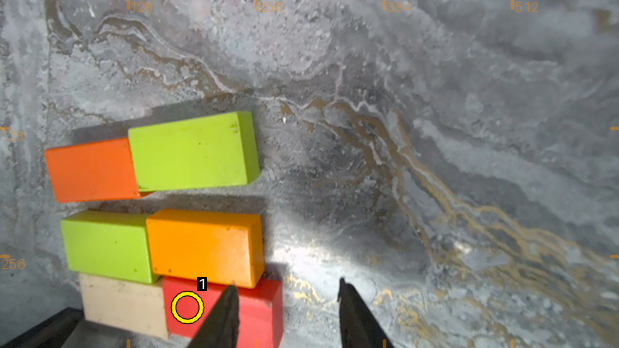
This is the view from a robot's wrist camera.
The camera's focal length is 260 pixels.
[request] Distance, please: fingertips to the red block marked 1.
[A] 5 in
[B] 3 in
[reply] B
